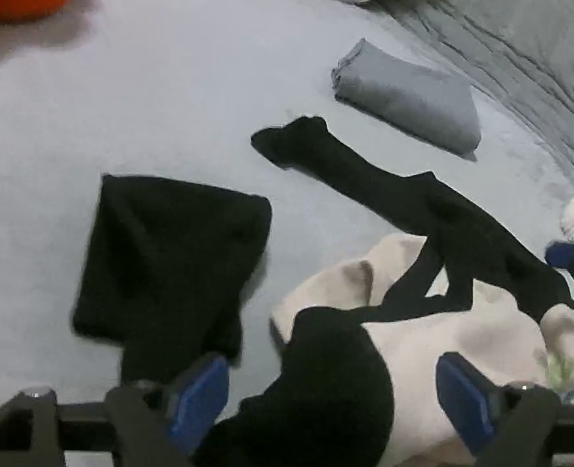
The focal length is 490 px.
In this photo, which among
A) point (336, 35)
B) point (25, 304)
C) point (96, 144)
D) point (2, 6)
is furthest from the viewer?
point (336, 35)

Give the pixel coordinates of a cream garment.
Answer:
[475, 328]

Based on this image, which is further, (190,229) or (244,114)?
(244,114)

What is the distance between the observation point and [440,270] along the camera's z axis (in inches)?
11.61

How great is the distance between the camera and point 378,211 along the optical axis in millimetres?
408

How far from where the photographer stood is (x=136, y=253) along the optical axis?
9.23 inches

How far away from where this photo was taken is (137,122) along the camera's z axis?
36.6 cm

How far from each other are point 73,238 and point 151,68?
249mm

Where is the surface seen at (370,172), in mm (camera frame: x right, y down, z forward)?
(74, -54, 431)

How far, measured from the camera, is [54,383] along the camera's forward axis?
190 mm

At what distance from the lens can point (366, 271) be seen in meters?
0.28

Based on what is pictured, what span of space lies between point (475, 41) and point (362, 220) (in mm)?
772

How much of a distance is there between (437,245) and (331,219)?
3.33 inches

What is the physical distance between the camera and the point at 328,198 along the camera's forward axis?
0.39m

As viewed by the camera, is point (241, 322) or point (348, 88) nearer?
point (241, 322)

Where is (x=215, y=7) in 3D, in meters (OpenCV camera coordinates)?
(-0.110, -0.330, 0.665)

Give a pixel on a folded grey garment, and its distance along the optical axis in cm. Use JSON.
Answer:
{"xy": [410, 104], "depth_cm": 56.3}

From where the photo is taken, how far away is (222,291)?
24.4cm

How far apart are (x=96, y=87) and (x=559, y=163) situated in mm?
697
